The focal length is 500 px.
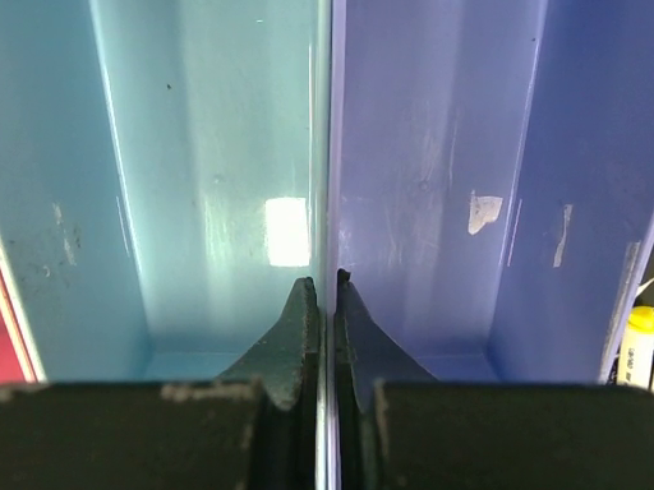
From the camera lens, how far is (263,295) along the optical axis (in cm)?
19.8

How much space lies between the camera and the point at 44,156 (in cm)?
12.8

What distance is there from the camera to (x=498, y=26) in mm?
150

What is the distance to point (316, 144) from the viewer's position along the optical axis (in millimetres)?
167

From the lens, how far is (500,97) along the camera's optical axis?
0.526 feet

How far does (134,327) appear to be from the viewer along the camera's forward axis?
0.611 ft

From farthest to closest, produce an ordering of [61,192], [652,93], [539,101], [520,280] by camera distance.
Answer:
[520,280]
[539,101]
[61,192]
[652,93]

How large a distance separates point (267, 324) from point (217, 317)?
0.066ft

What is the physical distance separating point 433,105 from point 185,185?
8.9 centimetres

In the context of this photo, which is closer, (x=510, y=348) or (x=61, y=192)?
(x=61, y=192)

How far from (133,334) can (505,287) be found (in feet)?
0.46

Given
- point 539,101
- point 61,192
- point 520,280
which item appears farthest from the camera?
point 520,280

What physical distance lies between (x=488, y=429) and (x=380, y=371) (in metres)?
0.05

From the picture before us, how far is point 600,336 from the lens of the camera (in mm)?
137

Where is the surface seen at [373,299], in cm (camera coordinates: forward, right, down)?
(20.0, 1.9, 2.1)

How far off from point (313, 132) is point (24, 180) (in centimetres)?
8.5

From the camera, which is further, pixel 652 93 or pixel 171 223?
pixel 171 223

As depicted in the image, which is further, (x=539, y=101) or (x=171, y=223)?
(x=171, y=223)

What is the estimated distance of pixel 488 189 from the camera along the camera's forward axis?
175mm

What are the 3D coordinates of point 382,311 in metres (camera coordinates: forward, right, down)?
(0.203, 0.022, 0.027)

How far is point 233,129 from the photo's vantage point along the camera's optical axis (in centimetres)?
16.6

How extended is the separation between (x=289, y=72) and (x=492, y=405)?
0.14m

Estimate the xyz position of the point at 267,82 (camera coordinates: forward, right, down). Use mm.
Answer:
(158, -19, -52)
